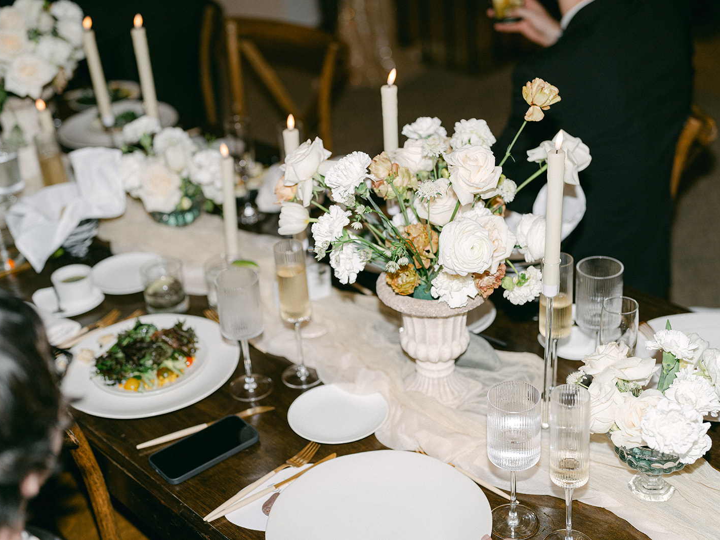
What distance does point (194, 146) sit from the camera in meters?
2.01

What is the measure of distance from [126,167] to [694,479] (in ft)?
5.04

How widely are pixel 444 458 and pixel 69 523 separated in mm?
1357

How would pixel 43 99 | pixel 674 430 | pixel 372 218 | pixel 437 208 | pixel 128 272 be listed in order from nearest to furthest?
1. pixel 674 430
2. pixel 437 208
3. pixel 372 218
4. pixel 128 272
5. pixel 43 99

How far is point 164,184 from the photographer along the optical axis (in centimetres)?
196

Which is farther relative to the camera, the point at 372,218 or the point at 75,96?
the point at 75,96

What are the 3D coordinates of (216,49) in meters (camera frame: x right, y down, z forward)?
(-0.62, -0.95, 3.22)

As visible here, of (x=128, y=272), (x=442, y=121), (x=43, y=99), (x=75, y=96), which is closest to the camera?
(x=128, y=272)

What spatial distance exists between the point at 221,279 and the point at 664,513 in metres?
0.89

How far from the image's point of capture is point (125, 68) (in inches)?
155

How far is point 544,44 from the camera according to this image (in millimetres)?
2603

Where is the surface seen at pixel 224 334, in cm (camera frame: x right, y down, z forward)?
(-27, 13, 149)

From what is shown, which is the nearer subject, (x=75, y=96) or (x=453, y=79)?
(x=75, y=96)

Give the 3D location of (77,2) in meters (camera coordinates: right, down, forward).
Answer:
(-1.51, -1.43, 3.96)

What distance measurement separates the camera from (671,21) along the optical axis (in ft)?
6.78

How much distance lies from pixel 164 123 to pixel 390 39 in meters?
3.30

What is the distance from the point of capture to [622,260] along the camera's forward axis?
7.27 feet

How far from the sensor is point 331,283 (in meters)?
1.80

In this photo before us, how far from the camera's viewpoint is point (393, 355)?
1558 mm

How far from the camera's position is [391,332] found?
1638mm

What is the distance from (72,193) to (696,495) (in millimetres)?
1762

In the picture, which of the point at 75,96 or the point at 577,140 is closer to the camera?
the point at 577,140

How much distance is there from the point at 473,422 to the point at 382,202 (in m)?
0.80
